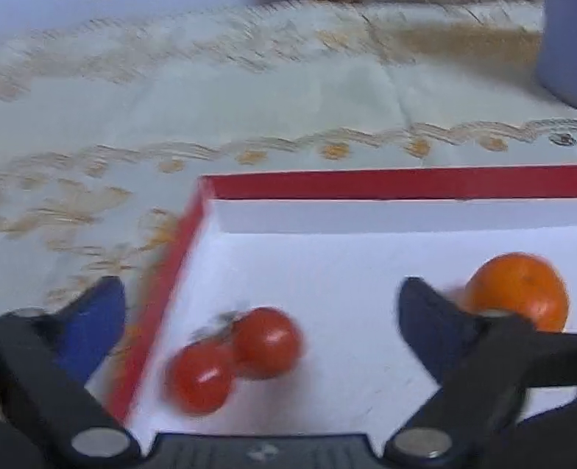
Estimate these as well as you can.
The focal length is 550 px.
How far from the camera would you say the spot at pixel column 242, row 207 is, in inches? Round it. 11 inches
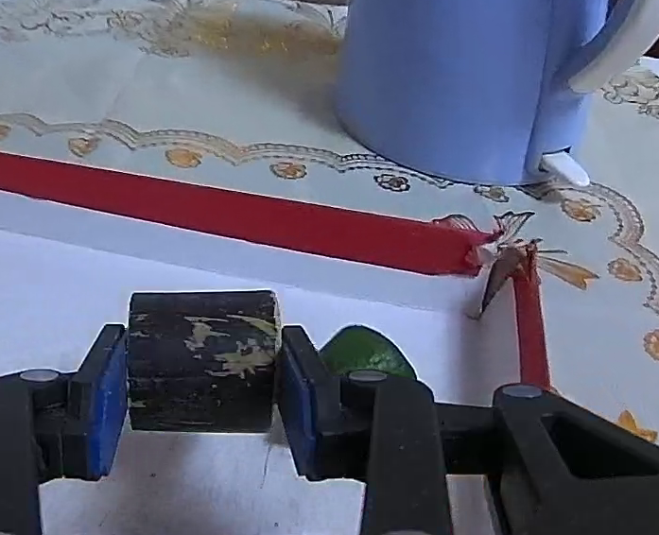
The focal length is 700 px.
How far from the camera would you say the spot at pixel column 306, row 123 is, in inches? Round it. 16 inches
